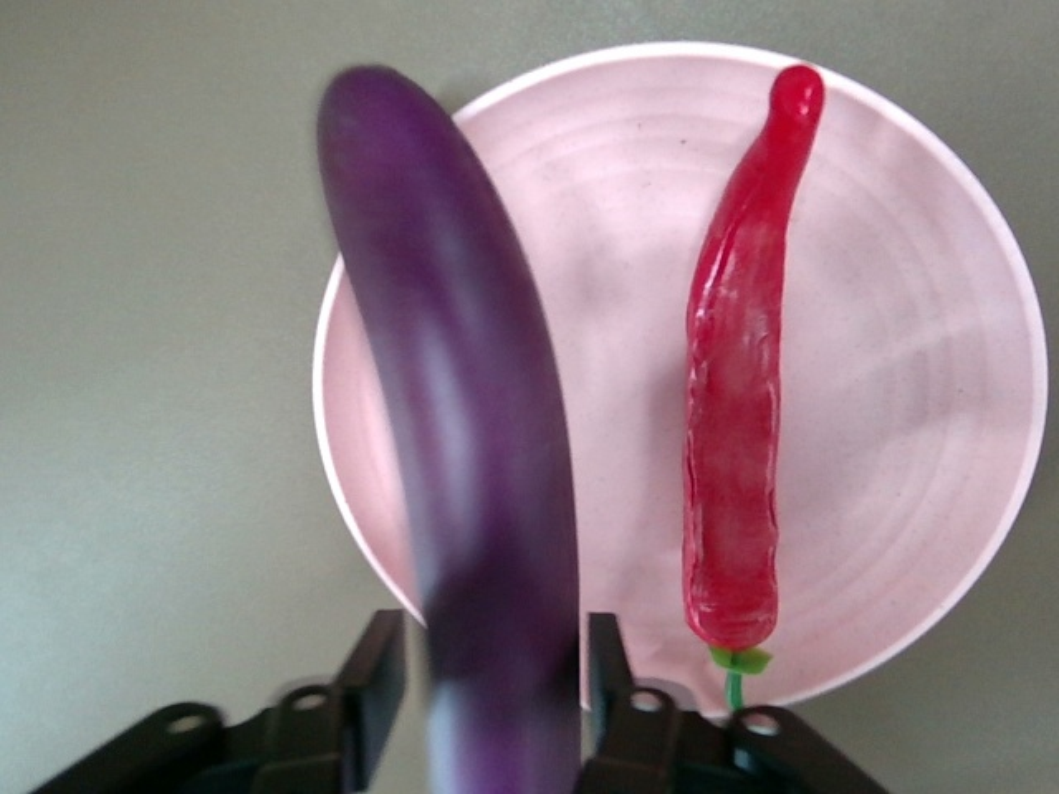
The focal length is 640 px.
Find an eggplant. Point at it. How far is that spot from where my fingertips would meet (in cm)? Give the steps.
Where the fingertips would meet: pixel (494, 646), depth ≈ 16.4 cm
Eggplant: pixel (447, 296), depth ≈ 13.8 cm
Ahead = object depth - fingertip depth = 13.8 - 16.4 = -2.6 cm
Right of the fingertips ≈ -0.8 cm
Down from the fingertips ≈ -8.5 cm
Total distance = √(ahead² + right² + down²) = √((-2.6)² + (-0.8)² + (-8.5)²) = 8.9 cm
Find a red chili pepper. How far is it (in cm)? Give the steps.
Location: (737, 285)
Edges: (715, 647), (762, 130)
Apparent size = √((762 - 715)² + (647 - 130)²) = 519 px
Real size ≈ 13.9 cm
Distance from the camera = focal length · real size / apparent size = 640 · 13.9 / 519 = 17.1 cm
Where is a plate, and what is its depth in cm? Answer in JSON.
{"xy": [613, 149], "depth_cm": 16.5}
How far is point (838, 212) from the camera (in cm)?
15.9
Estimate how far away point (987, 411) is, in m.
0.16
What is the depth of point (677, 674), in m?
0.21
